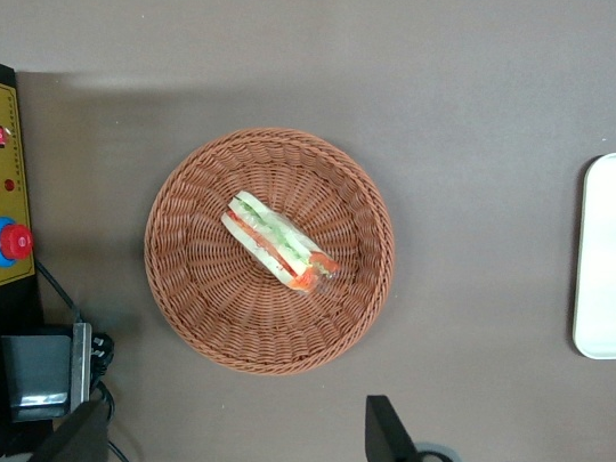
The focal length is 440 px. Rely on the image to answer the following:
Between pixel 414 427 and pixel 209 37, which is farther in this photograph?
pixel 414 427

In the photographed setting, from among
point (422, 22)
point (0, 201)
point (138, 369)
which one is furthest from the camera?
point (138, 369)

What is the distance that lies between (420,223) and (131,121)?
384 mm

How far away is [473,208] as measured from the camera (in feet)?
1.85

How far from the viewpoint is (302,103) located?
548 millimetres

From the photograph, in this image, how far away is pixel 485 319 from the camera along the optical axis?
579 millimetres

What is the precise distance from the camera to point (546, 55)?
21.30 inches

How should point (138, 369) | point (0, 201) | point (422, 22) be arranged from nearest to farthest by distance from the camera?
point (0, 201) < point (422, 22) < point (138, 369)

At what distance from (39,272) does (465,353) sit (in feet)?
1.88

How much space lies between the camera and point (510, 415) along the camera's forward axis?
59.4 centimetres

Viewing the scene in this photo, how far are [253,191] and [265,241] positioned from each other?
9.9 cm

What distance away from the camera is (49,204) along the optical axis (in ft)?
1.85

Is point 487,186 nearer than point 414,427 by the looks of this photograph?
Yes

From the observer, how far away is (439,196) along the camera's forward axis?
561 mm

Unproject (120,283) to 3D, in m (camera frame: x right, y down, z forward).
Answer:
(-0.247, 0.069, 0.575)

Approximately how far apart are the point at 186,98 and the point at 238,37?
9.7cm

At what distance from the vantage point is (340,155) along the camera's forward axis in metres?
0.50

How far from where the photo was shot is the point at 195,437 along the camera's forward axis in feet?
1.97

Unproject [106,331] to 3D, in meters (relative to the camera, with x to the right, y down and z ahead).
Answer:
(-0.270, 0.135, 0.583)

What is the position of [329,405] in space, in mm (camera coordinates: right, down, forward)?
(29, 238, 594)

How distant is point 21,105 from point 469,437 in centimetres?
73.0

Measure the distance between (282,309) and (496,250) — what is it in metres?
0.29

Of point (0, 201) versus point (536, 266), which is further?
point (536, 266)
